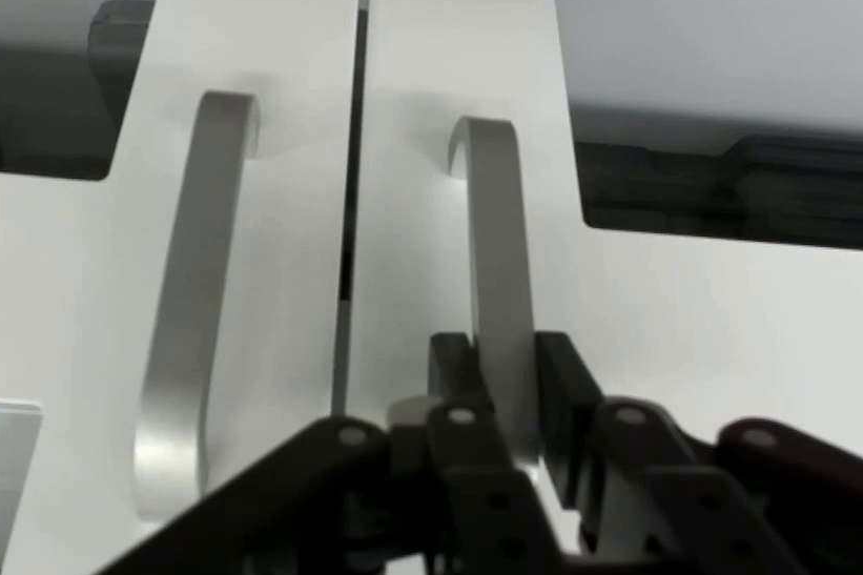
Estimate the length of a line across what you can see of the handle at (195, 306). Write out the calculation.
True size ~ 1.3 cm
Edge pixels: (158, 301), (221, 310)
Apparent size = sqrt((221 - 158)**2 + (310 - 301)**2) = 64 px
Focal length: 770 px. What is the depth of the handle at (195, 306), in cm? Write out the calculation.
Distance = focal length * true size / apparent size = 770 * 1.3 / 64 = 15.6 cm
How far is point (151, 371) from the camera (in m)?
0.156
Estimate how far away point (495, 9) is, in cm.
25.8
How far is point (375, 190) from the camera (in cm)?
21.6
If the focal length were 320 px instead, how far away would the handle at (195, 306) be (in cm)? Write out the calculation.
Distance = focal length * true size / apparent size = 320 * 1.3 / 64 = 6.5 cm
